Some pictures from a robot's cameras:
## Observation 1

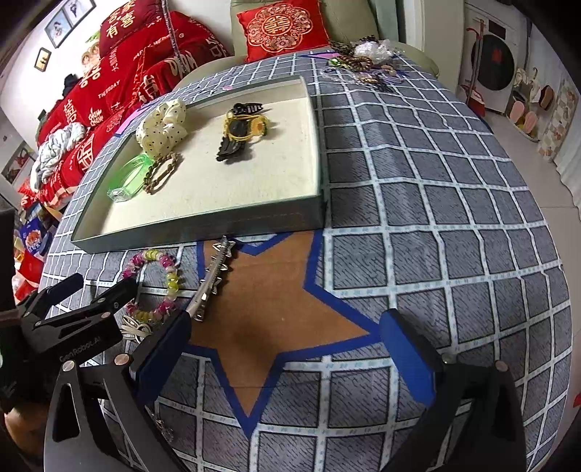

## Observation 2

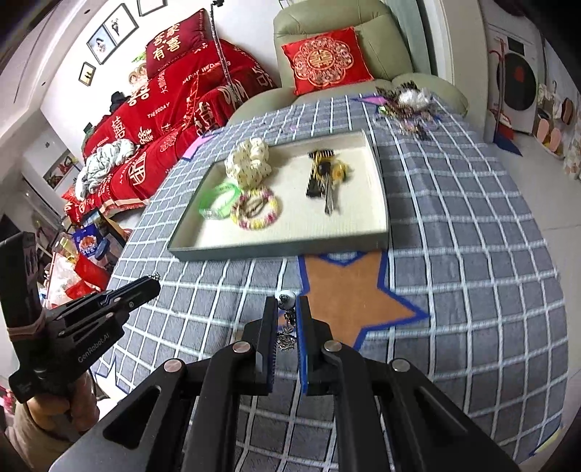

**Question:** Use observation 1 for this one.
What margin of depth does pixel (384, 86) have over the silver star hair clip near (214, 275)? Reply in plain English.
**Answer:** By about 9.0cm.

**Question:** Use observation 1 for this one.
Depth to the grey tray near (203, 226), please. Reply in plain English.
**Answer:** It's about 14.7cm away.

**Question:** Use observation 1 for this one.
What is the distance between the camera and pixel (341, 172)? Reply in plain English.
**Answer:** About 17.0cm from the camera.

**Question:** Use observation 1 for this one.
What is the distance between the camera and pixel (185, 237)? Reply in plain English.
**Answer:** About 16.1cm.

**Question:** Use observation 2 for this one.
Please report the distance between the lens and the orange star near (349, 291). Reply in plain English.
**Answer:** Roughly 20.7cm.

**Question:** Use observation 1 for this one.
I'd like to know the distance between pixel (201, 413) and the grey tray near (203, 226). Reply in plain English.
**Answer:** approx 12.8cm

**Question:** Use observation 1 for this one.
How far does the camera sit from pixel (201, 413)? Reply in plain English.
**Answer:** Approximately 10.8cm.

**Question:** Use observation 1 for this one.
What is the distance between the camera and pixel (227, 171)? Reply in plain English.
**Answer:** Roughly 19.6cm.

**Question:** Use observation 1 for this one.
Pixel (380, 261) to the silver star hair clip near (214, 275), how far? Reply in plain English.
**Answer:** 10.9cm

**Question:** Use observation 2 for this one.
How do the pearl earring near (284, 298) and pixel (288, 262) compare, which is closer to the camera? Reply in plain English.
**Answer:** It looks like the pearl earring near (284, 298) is nearer.

